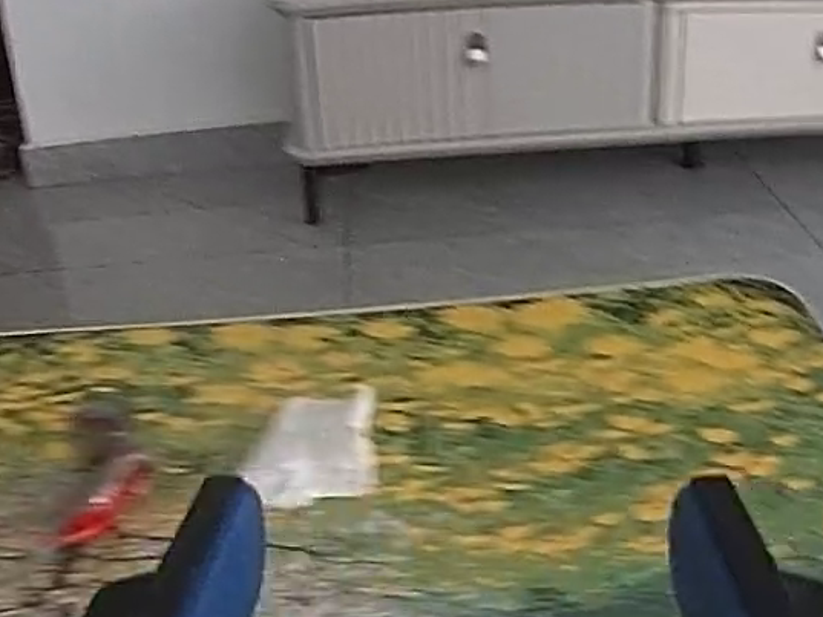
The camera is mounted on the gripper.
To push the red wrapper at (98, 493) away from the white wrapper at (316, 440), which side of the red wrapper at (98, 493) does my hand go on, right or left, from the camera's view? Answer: right
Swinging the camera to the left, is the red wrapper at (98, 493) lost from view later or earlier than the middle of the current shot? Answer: later
